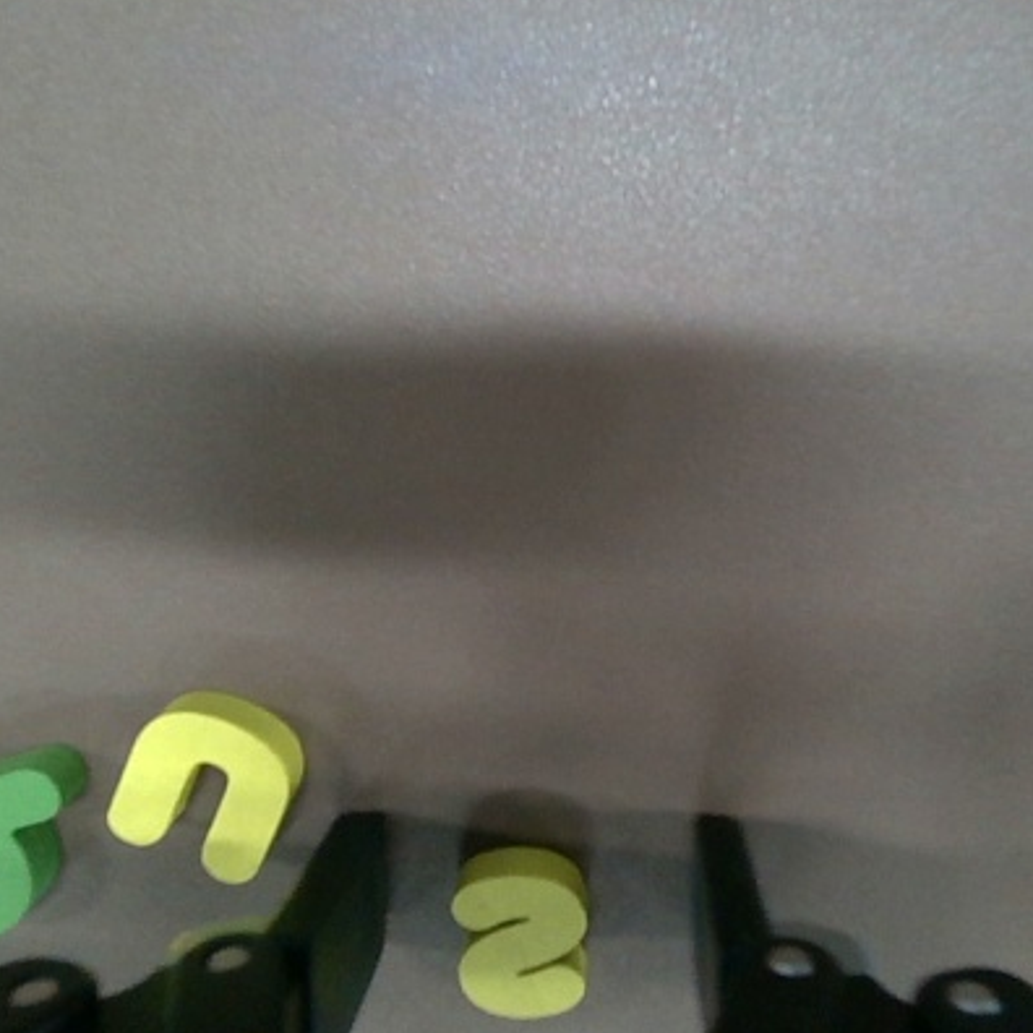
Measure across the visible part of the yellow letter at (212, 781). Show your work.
True span ≈ 2.4 cm
Edges: (131, 748), (285, 812)
Span in the image = √((285 − 131)² + (812 − 748)²) = 167 px
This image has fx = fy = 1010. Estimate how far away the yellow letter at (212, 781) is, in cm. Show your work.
Distance = focal length × true span ÷ span in the image = 1010 × 2.4 ÷ 167 = 14.5 cm
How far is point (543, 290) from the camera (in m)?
0.136
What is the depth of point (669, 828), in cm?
15.4
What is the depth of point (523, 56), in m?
0.129
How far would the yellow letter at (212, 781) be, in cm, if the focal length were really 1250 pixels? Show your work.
Distance = focal length × true span ÷ span in the image = 1250 × 2.4 ÷ 167 = 18.0 cm
